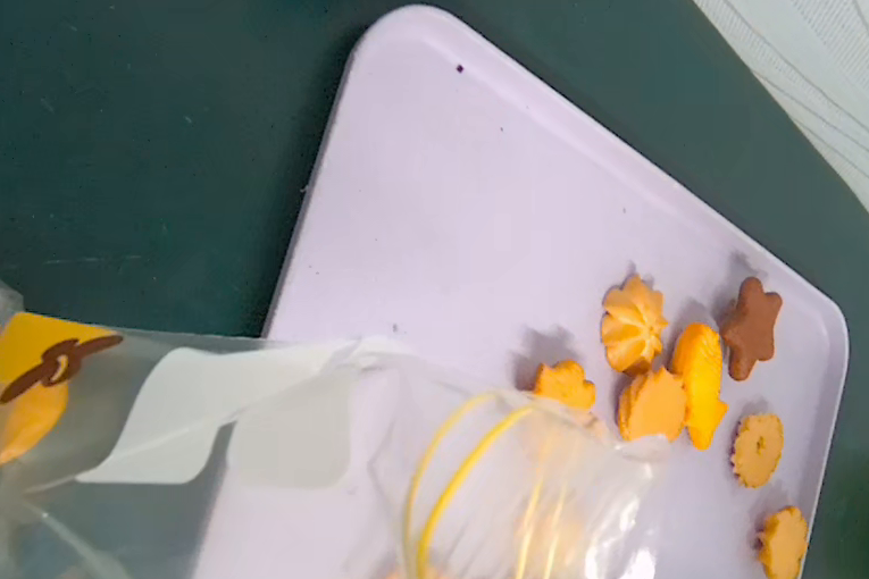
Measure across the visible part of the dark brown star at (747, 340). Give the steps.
Real span ≈ 5.1 cm
Edges: (741, 379), (758, 278)
Span in pixels = √((758 − 741)² + (379 − 278)²) = 102 px
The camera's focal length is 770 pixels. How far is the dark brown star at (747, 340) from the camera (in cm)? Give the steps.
Distance = focal length × real span / span in pixels = 770 × 5.1 / 102 = 38.5 cm
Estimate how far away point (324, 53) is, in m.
0.27
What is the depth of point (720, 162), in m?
0.41
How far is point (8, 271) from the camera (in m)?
0.21
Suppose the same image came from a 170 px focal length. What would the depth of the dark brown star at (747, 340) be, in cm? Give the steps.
Distance = focal length × real span / span in pixels = 170 × 5.1 / 102 = 8.5 cm
